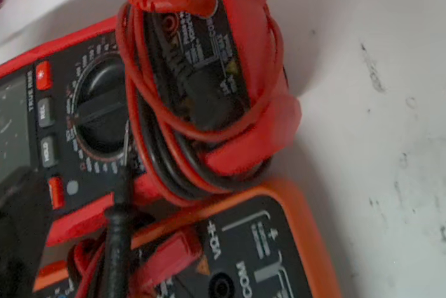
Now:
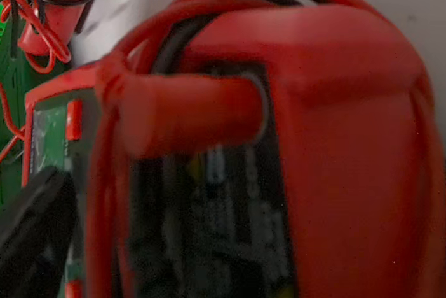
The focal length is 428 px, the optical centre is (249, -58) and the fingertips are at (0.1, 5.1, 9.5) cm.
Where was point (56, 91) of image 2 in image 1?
[12, 69]
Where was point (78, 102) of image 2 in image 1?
[47, 63]
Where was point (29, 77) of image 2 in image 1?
out of view
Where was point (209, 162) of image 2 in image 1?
[185, 35]
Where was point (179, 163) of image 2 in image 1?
[167, 39]
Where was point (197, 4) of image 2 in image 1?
out of view
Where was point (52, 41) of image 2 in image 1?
out of view
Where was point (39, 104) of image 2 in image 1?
out of view
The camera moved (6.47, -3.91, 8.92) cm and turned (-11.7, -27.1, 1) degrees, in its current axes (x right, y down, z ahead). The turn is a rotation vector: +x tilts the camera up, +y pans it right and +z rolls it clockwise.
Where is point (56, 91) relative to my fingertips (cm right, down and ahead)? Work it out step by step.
Match in image 1: (12, 69)
Lens distortion: small
Without the rotation = (12, 69) rotated by (11.7, 27.1, -1) degrees = (240, -31)
Disparity in x = 240 - 56 = 184 px
Pixels from centre = 240 - 249 = -9 px
Depth = (focal length × move right - pixels from centre × move ahead) / disparity = (428 × 6.47 - (-9) × 8.92) / 184 = (2769.16 - (-80.28)) / 184 = 2849.44 / 184 = 15.5 cm
Right of the camera ≈ -7.0 cm
Down from the camera ≈ 5.0 cm
Offset = (right, down, depth) - fingertips = (-7.0, 5.0, 15.5) - (0.1, 5.1, 9.5) = (-7.1, -0.1, 6.0) cm
Is that point where the fingertips would close? no
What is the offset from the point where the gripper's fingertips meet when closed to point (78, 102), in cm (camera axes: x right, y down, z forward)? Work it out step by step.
Match in image 1: (47, 63)
Lens distortion: small
Without the rotation = (47, 63) rotated by (11.7, 27.1, -1) degrees = (267, -34)
Disparity in x = 267 - 78 = 189 px
Pixels from centre = 267 - 249 = 18 px
Depth = (focal length × move right - pixels from centre × move ahead) / disparity = (428 × 6.47 - 18 × 8.92) / 189 = (2769.16 - 160.56) / 189 = 2608.6 / 189 = 13.8 cm
Right of the camera ≈ -5.5 cm
Down from the camera ≈ 4.8 cm
Offset = (right, down, depth) - fingertips = (-5.5, 4.8, 13.8) - (0.1, 5.1, 9.5) = (-5.6, -0.3, 4.3) cm
Is that point where the fingertips would close? no
